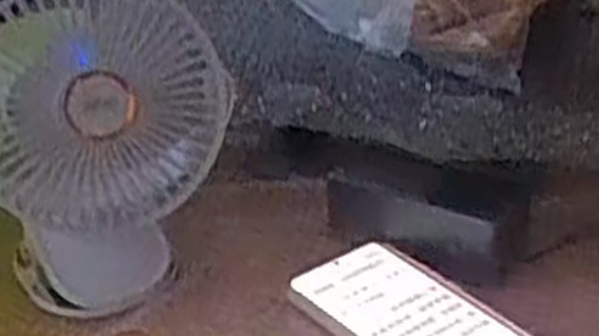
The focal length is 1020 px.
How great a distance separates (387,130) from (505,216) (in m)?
0.114

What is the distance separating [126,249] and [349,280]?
13.7 centimetres

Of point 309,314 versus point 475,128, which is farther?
point 475,128

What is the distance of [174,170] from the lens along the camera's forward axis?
1.993 feet

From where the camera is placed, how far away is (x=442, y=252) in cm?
66.4

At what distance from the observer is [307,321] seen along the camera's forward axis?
60.8 centimetres

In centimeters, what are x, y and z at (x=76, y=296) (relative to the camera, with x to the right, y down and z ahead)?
(-13.2, 7.6, 61.8)

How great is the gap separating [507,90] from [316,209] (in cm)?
15.0

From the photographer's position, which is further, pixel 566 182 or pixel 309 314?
pixel 566 182

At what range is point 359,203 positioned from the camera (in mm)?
668

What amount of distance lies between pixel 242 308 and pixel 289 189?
113mm

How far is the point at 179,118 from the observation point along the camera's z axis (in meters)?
0.596

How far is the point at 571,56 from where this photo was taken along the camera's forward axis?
657mm

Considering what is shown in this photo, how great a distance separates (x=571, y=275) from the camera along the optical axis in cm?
61.1

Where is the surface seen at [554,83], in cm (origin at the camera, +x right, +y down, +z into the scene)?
(16.7, -5.6, 65.7)

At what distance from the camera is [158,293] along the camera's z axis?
624 millimetres

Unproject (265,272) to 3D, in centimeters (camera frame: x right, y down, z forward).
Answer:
(-2.2, 6.6, 65.4)

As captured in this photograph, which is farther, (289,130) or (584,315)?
(289,130)

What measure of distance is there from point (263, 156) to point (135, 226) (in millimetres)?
127

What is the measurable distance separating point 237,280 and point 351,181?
4.00 inches

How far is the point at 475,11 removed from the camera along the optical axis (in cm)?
64.4
